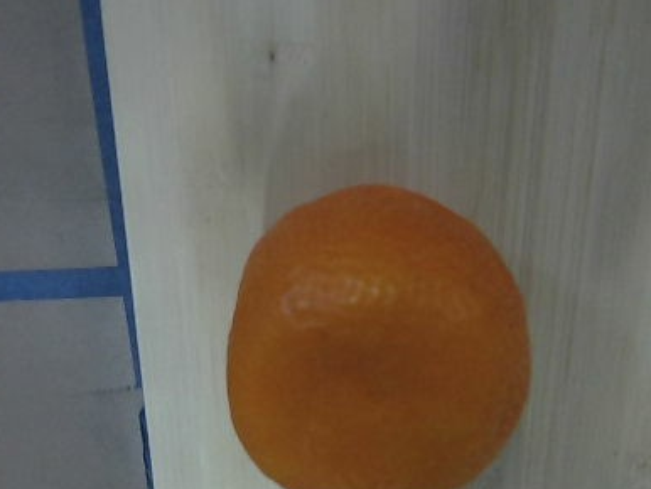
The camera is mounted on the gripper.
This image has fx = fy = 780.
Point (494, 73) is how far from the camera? 18.4 cm
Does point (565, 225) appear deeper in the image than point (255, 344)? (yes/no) Yes
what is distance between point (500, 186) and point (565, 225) 2.0 cm
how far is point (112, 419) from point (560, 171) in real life 14.8 cm
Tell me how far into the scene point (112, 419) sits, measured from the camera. 23.5 cm
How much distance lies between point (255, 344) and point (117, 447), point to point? 10.9 cm
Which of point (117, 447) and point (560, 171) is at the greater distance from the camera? Point (117, 447)
